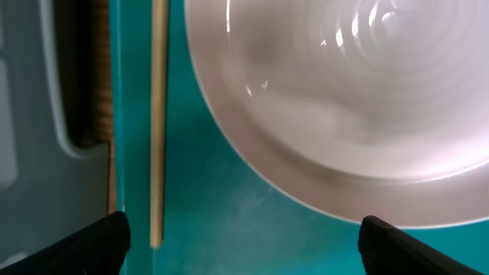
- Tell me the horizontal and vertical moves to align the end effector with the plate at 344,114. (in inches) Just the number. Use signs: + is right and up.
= (1.9, 1.2)
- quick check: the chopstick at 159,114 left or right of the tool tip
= left
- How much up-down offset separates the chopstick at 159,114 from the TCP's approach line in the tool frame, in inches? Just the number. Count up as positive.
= 1.0
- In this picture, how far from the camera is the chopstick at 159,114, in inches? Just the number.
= 5.1
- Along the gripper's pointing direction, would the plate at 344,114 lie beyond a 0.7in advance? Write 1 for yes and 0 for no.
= 1
